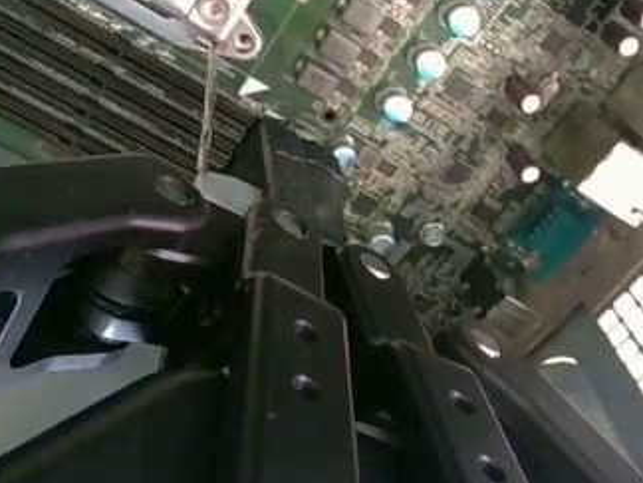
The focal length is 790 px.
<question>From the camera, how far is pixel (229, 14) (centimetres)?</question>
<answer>20.3 cm</answer>
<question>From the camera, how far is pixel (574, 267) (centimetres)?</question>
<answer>24.0 cm</answer>
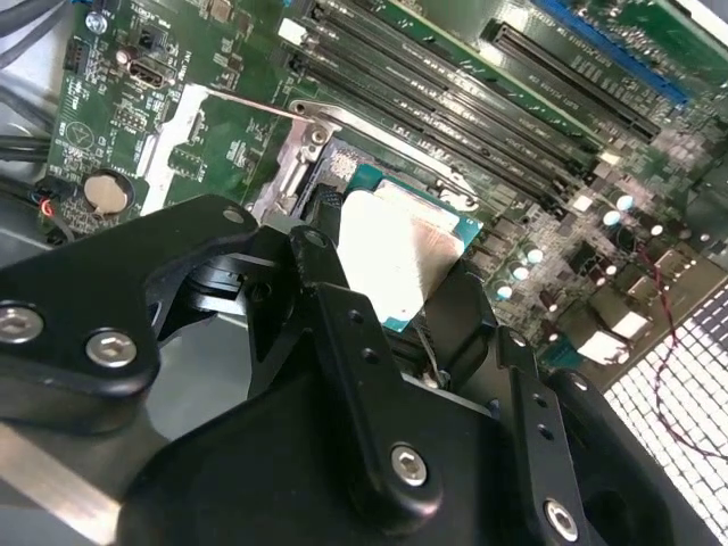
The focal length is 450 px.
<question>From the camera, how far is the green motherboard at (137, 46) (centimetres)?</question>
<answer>18.6 cm</answer>
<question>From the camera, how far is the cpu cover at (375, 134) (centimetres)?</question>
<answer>20.7 cm</answer>
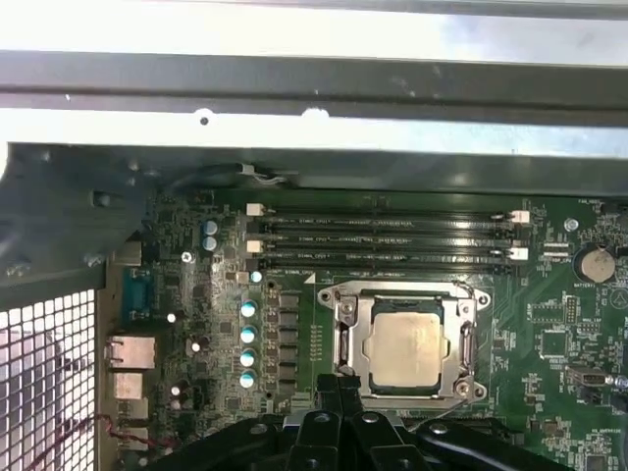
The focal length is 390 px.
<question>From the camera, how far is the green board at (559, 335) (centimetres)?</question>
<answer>23.3 cm</answer>
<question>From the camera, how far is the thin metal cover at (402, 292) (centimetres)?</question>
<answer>22.9 cm</answer>
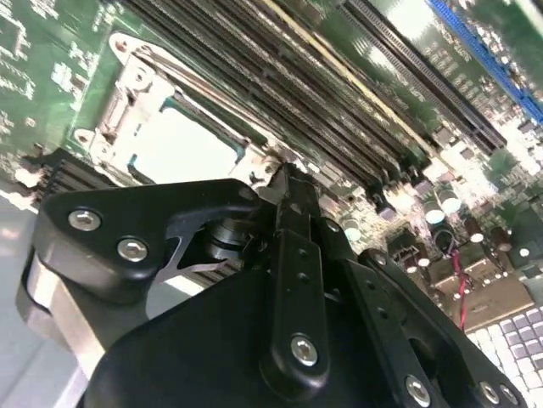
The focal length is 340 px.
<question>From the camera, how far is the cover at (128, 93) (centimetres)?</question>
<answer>14.6 cm</answer>
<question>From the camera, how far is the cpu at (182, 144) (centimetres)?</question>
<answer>15.5 cm</answer>
